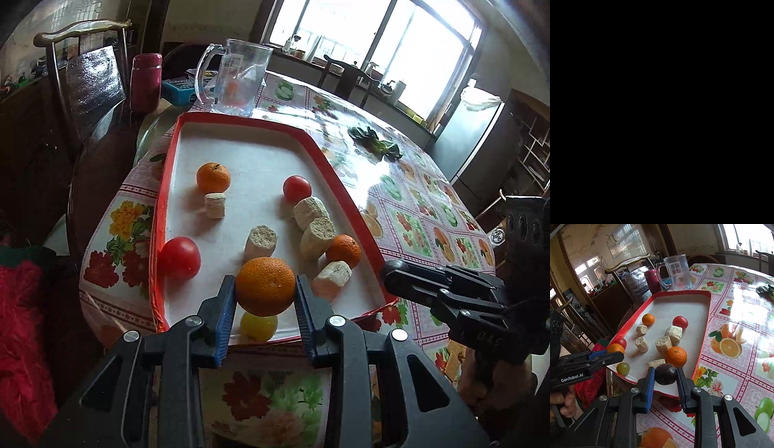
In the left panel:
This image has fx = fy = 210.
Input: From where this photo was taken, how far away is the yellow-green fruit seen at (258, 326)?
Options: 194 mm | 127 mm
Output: 127 mm
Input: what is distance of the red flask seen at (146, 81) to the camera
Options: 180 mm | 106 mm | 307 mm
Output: 307 mm
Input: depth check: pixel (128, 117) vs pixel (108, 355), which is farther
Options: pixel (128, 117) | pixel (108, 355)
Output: pixel (128, 117)
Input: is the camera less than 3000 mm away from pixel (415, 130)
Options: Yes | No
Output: Yes
